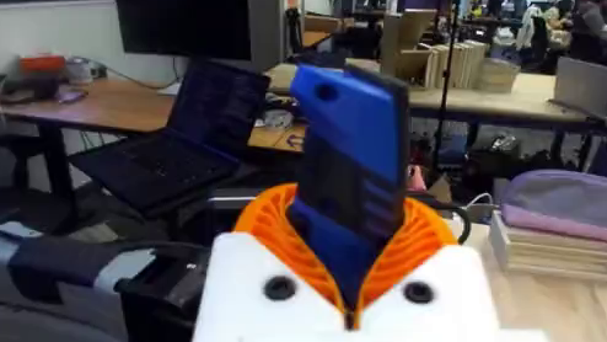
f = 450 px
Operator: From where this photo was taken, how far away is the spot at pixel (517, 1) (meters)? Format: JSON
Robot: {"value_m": 5.22}
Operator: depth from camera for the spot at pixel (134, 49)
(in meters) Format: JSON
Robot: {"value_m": 1.75}
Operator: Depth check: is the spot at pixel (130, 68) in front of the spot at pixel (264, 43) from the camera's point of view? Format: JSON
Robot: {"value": true}
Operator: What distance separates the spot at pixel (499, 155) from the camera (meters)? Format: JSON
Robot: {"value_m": 2.32}
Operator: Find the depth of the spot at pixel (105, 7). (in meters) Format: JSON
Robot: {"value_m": 2.02}
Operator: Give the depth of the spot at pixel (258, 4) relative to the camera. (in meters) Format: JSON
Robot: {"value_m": 2.56}
